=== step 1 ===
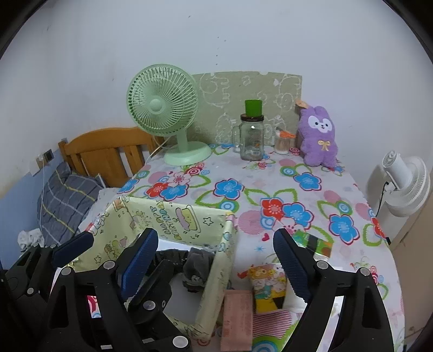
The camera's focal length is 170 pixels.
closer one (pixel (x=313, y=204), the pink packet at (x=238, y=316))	The pink packet at (x=238, y=316).
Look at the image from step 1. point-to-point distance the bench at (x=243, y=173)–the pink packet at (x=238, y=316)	363 mm.
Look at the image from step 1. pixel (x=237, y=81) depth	505 mm.
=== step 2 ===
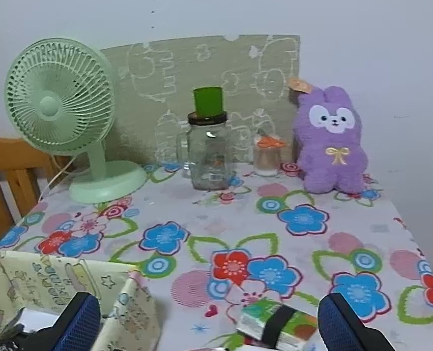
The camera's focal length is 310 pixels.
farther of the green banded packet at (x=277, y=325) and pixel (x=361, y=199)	Pixel (x=361, y=199).
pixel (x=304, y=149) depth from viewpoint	581 mm.
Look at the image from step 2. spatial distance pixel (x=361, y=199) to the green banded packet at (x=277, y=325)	359 mm.
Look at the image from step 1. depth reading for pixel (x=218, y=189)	413 mm.
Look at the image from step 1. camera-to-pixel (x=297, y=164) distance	482 mm.
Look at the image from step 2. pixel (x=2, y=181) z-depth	799 mm.
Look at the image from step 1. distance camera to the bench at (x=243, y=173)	461 mm.
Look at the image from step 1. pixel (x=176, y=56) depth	477 mm.
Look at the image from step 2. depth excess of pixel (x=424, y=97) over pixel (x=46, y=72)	161 mm.
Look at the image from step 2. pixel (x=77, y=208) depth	564 mm.
